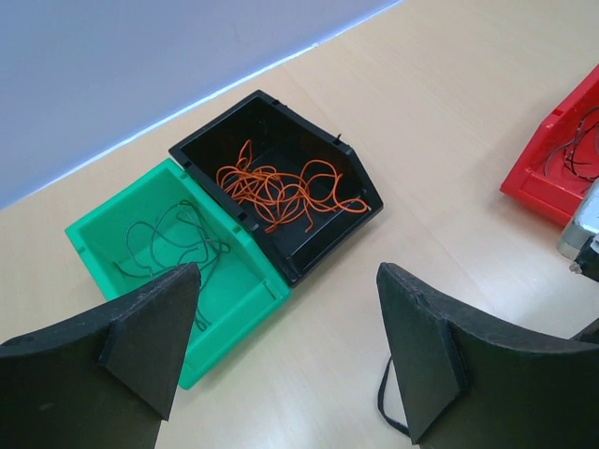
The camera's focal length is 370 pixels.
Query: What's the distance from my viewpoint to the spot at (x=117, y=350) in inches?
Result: 3.3
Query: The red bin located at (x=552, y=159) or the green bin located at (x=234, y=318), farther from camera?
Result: red bin
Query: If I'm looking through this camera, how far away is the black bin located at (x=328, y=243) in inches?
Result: 13.1
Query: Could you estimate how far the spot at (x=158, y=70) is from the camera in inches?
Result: 18.3
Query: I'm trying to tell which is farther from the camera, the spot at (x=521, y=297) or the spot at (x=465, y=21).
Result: spot at (x=465, y=21)
